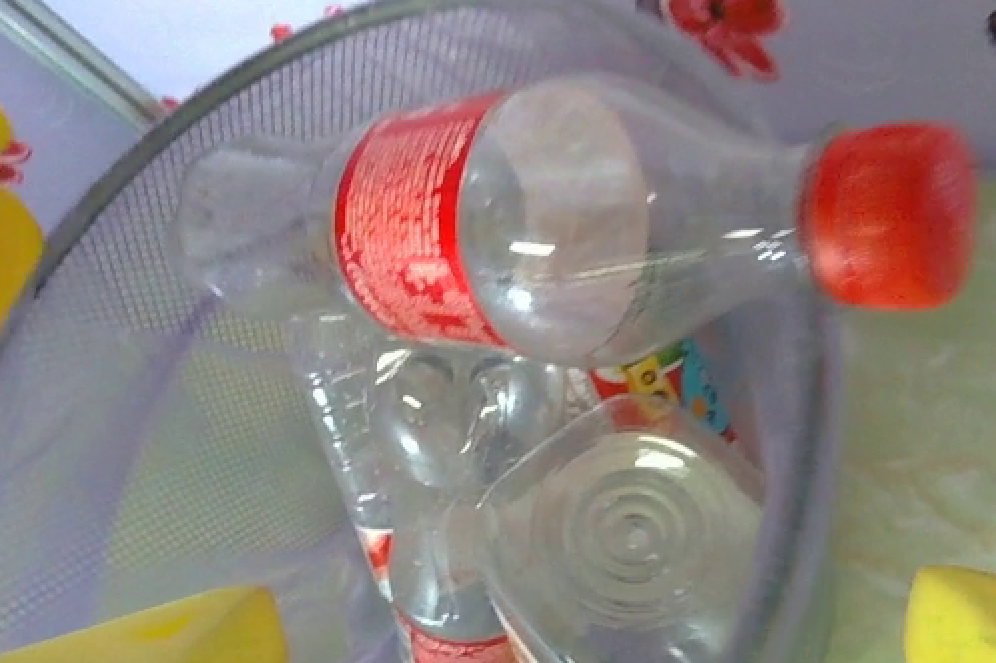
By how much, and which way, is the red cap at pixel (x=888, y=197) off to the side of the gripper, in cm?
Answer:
4.5 centimetres to the right
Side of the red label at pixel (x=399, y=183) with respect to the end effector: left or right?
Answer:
Left
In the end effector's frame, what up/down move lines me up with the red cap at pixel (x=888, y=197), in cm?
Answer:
3.9 centimetres up
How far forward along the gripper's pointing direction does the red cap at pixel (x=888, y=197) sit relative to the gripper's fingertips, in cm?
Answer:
4.3 centimetres
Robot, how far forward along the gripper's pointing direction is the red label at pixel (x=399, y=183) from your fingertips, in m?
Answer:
0.093 metres
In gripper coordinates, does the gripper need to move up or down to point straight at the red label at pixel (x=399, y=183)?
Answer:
Up
